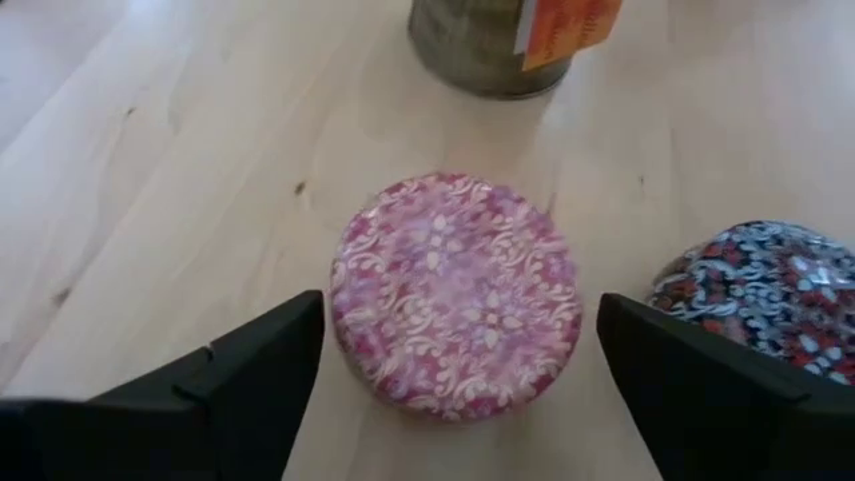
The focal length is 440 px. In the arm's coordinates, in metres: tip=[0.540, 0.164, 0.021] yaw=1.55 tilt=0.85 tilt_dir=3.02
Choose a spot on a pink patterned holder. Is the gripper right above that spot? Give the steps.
Pink patterned holder: pixel (454, 289)
Spot straight below the gripper: (468, 315)
Gap right in the image: about -0.005 m
Gap up in the image: about 0.003 m
Image right, in the arm's axes = (cos(yaw), sin(yaw)) = (cos(1.55), sin(1.55)) = (0.021, 1.000)
Image up, in the arm's axes = (-sin(yaw), cos(yaw)) = (-1.000, 0.021)
Move = gap right * image right + gap up * image up = -0.005 * (0.021, 1.000) + 0.003 * (-1.000, 0.021) = (-0.003, -0.005) m
Goal = tip + move = (0.540, 0.164) + (-0.003, -0.005) = (0.537, 0.159) m
Distance to move = sqrt((-0.003)^2 + (-0.005)^2) = 0.006 m
Lined up (within 0.02 m)? 0.006 < 0.02, so yes
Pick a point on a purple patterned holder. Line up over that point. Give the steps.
Purple patterned holder: pixel (762, 289)
Spot straight below the gripper: (468, 315)
Gap right in the image: about 0.075 m
Gap up in the image: about 0.006 m
Image right, in the arm's axes = (cos(yaw), sin(yaw)) = (cos(1.55), sin(1.55)) = (0.021, 1.000)
Image up, in the arm's axes = (-sin(yaw), cos(yaw)) = (-1.000, 0.021)
Move = gap right * image right + gap up * image up = 0.075 * (0.021, 1.000) + 0.006 * (-1.000, 0.021) = (-0.004, 0.075) m
Goal = tip + move = (0.540, 0.164) + (-0.004, 0.075) = (0.536, 0.239) m
Distance to move = sqrt((-0.004)^2 + 0.075^2) = 0.075 m
Already lined up (within 0.02 m)? 0.075 >= 0.02, so no
